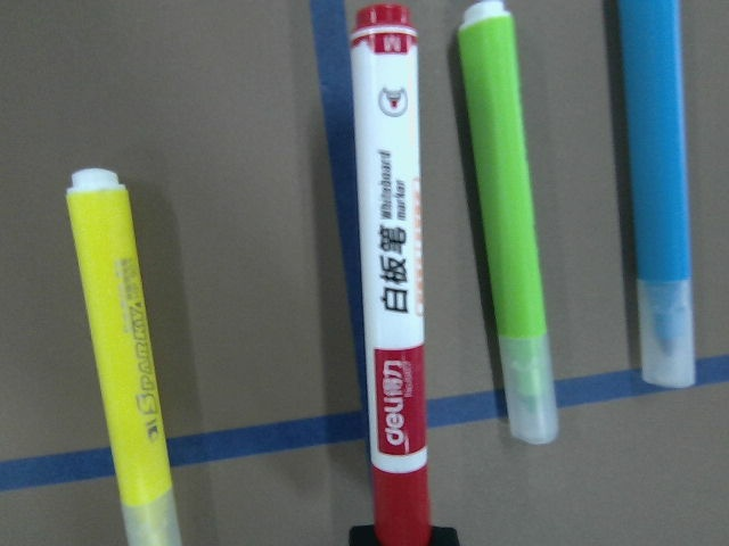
- Which is further off, the point at (x=546, y=507) or the point at (x=88, y=196)?
- The point at (x=546, y=507).
- Is the point at (x=575, y=315) at less than 88mm from the camera? True or false?
- False.
- depth of the point at (x=661, y=302)
Roughly is fine.
- 168mm.
